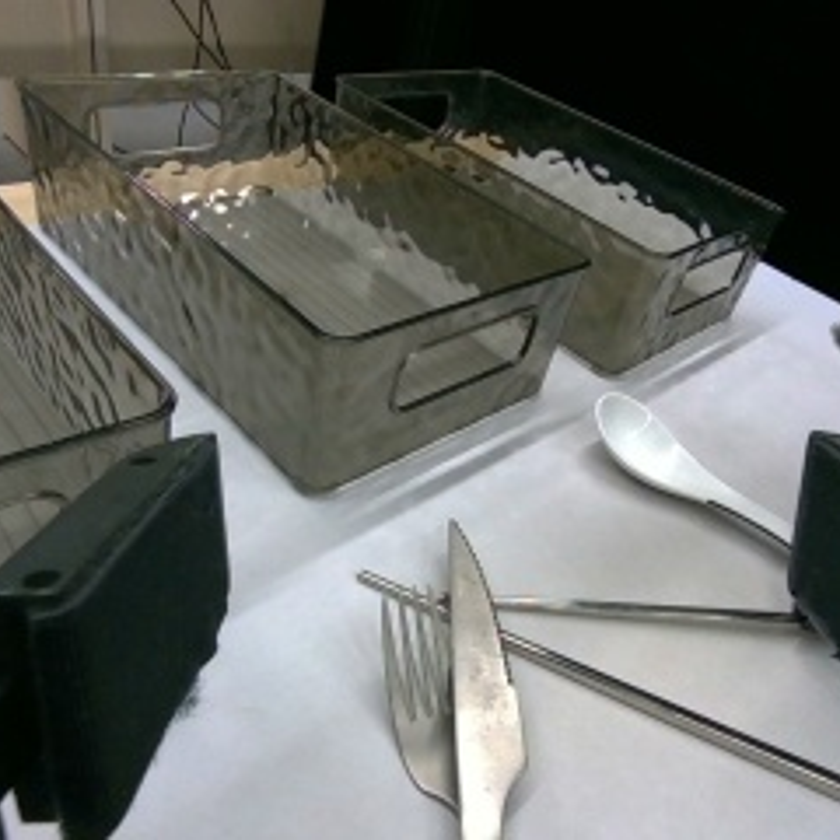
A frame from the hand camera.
Horizontal centring requires the white ceramic spoon near 645,446 to move toward the left.
The horizontal direction the thin metal chopstick near 810,775 must move in the image to reach the fork near 418,638 is left.
If the robot picked up the knife near 484,698, it would carry it to the white ceramic spoon near 645,446 by moving it to the right in the frame.
Vertical direction in the photo, the knife near 484,698 to the white ceramic spoon near 645,446: up.
In image terms, the vertical direction the thin metal chopstick near 810,775 must move to reach the fork near 418,638 is up.
the depth move for the knife near 484,698 to reach the white ceramic spoon near 645,446, relative to the camera, is farther
